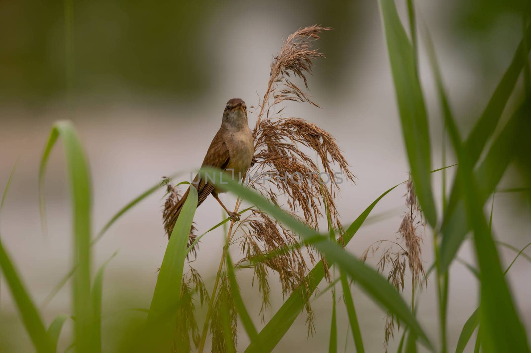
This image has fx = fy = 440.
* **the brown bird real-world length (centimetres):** 17.6
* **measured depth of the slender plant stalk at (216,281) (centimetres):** 41.4
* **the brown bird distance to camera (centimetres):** 49.6
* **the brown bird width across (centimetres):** 5.0
